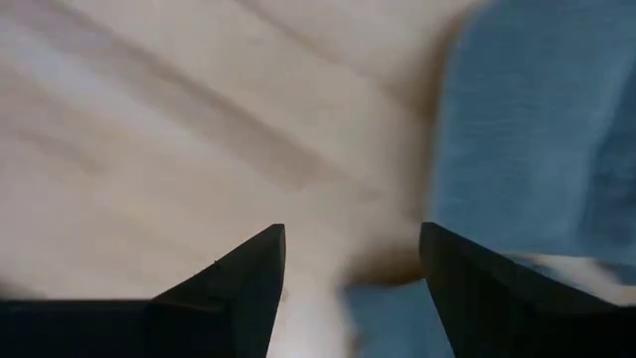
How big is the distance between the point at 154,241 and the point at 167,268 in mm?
22

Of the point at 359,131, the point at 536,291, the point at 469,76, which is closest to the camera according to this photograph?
the point at 536,291

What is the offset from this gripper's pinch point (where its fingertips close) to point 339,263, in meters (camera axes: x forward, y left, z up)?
(0.103, -0.003, -0.036)

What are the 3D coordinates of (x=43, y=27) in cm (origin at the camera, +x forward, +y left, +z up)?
(15.5, 13.5, 7.5)

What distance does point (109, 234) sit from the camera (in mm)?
197

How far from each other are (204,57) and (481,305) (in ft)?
0.528

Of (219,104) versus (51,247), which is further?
(51,247)

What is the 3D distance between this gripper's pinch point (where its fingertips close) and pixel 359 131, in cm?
8.6

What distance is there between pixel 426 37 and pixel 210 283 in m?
0.158

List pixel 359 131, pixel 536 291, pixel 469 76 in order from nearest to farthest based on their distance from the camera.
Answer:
pixel 536 291, pixel 469 76, pixel 359 131

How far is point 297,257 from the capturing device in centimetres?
20.9

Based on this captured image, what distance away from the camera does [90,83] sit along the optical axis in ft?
0.541

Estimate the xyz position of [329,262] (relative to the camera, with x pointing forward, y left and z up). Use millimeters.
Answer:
(211, -7, -54)

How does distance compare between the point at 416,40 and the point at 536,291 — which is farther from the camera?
the point at 416,40

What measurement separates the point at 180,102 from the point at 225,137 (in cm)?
2.9

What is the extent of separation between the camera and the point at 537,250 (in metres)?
0.190

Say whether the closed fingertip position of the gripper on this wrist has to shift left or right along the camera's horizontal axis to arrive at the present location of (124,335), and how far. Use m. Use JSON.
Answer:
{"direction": "left", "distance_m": 0.032}

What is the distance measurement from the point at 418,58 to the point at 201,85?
0.379 ft

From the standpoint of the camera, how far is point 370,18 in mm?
159

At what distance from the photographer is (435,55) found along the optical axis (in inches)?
6.57

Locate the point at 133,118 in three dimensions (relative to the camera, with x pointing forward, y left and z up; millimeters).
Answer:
(173, 101, 34)

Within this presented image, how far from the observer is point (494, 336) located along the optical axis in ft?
0.218

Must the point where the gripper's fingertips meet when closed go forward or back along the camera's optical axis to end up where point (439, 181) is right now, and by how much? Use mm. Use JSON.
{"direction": "forward", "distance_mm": 67}

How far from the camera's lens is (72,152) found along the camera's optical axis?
178 mm

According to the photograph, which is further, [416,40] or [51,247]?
[51,247]

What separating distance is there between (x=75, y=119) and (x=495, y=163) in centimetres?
22.8

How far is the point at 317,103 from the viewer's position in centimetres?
17.4
